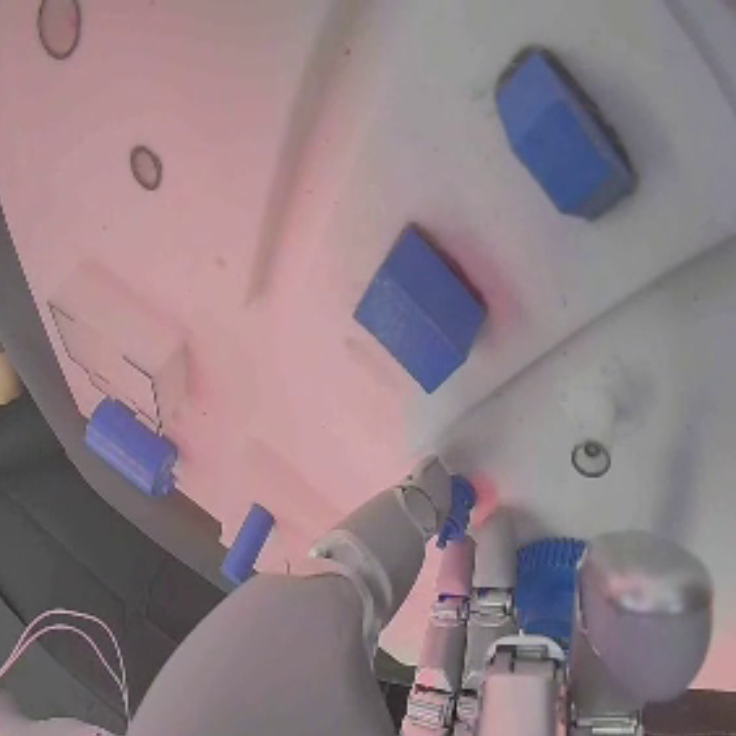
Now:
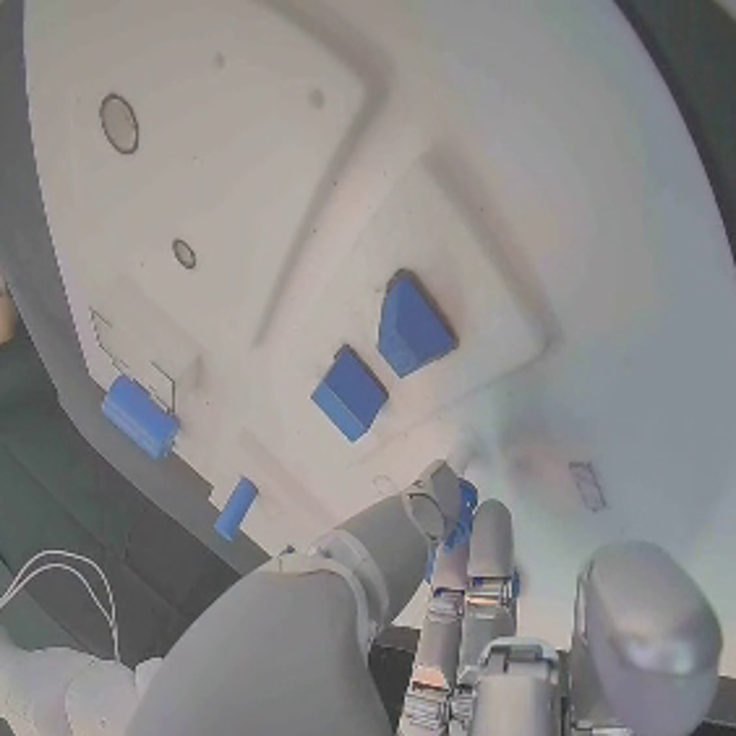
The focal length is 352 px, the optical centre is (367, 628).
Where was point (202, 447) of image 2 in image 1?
[204, 476]
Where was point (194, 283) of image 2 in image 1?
[163, 213]
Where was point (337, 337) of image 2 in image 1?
[389, 226]
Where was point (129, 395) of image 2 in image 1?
[113, 419]
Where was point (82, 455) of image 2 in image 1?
[98, 512]
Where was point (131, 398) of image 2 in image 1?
[116, 421]
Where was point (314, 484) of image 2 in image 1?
[349, 500]
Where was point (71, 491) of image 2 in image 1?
[89, 549]
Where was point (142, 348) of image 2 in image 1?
[111, 342]
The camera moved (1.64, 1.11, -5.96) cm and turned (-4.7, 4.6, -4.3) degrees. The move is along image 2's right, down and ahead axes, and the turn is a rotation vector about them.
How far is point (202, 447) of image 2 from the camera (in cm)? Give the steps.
Match in image 1: (204, 476)
Lens distortion: too large to triangulate
Depth by eye ≈ 27.0 cm
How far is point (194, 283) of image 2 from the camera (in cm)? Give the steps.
Match in image 1: (163, 213)
Lens distortion: too large to triangulate
Depth by eye ≈ 11.6 cm
